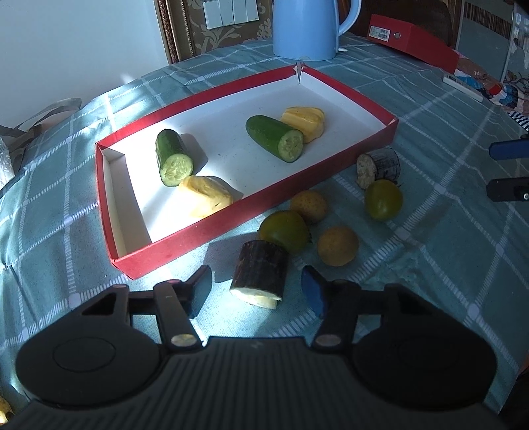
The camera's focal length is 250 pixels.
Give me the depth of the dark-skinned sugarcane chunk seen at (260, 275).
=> about 5.6 inches
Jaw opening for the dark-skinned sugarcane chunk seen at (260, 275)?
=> about 1.2 inches
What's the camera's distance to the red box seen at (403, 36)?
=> about 18.0 inches
